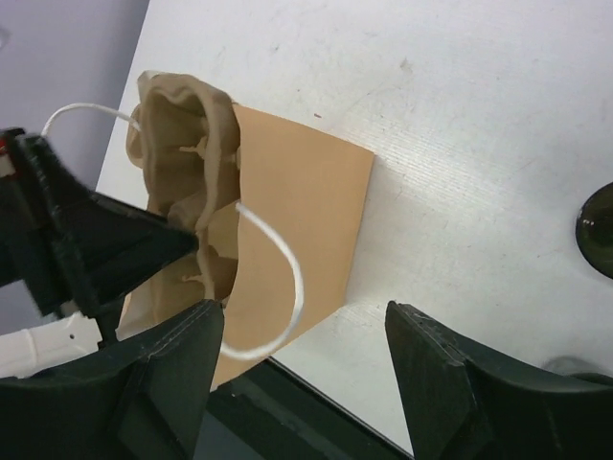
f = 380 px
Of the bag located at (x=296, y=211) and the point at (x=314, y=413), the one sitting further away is the point at (x=314, y=413).
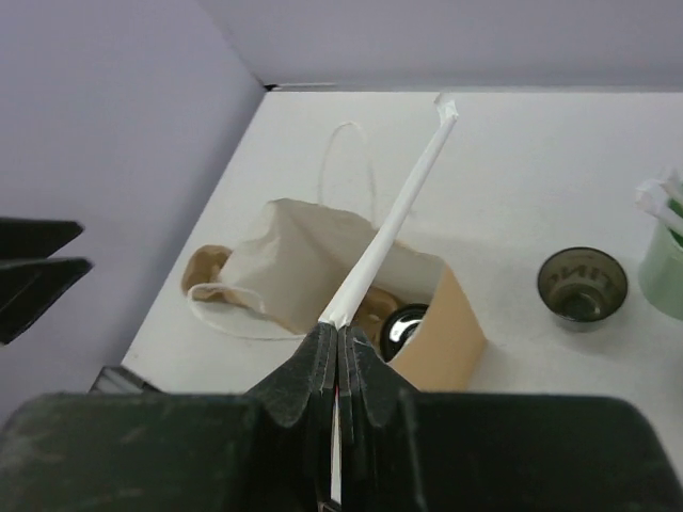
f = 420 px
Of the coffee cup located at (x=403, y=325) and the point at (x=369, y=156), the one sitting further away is the point at (x=369, y=156).
